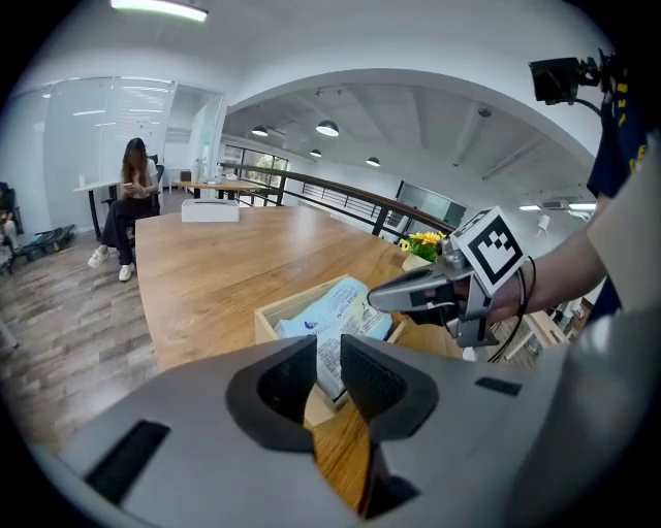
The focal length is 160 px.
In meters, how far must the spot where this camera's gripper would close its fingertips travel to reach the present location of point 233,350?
0.158

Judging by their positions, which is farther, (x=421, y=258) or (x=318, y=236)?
(x=318, y=236)

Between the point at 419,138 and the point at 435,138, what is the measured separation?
561 mm

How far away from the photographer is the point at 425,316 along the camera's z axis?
0.642ft

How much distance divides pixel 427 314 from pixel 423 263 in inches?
14.04

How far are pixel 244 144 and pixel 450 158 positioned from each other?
24.727 feet

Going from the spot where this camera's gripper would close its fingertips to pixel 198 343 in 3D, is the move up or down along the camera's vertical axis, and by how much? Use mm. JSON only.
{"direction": "down", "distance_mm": 56}

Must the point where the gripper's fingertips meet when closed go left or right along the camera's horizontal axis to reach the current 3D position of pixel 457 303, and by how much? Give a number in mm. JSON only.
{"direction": "right", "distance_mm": 141}

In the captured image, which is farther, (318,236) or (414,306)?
(318,236)

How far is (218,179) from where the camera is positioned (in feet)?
4.612

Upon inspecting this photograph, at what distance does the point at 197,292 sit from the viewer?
8.77 inches

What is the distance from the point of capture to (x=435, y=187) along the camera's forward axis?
5.210 meters

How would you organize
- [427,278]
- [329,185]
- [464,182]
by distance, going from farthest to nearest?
1. [464,182]
2. [329,185]
3. [427,278]

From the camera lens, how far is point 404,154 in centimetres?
505.7

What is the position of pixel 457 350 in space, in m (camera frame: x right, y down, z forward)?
(0.276, 0.195, 0.256)

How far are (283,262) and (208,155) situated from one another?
348.1cm

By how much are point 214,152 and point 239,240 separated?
323.4 centimetres

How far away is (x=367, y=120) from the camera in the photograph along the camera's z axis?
3.911 metres

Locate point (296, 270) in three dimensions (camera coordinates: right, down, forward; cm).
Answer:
(-8.0, 2.4, 37.2)

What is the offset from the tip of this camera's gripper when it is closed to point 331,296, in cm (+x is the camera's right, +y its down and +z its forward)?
(-0.7, -0.8, 8.6)

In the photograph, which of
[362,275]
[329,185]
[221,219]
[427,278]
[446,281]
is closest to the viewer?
[446,281]

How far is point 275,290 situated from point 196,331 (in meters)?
0.153

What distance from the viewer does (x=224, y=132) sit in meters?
3.601

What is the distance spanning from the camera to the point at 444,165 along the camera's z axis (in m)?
4.600

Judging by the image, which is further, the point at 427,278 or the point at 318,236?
the point at 318,236

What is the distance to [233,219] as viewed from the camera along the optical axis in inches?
20.82

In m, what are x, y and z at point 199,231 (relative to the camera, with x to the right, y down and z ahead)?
(-0.406, -0.092, 0.399)
